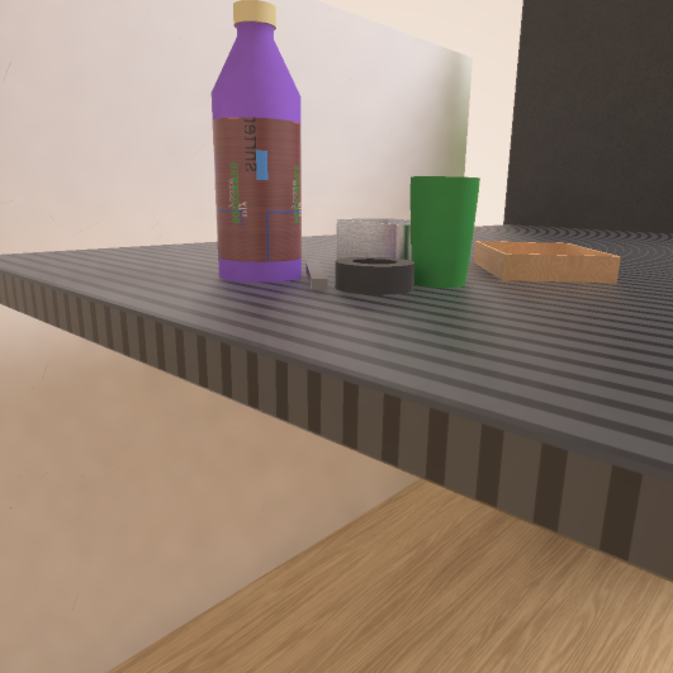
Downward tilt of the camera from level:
14 deg
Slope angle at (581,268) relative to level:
90 deg
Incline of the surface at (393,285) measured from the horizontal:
90 deg
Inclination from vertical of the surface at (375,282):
0 deg
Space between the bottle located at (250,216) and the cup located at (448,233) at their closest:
8 cm
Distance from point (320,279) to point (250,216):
7 cm
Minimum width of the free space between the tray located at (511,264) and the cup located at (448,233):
4 cm
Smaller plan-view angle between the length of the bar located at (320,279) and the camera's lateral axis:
85 deg
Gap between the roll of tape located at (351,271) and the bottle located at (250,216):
4 cm
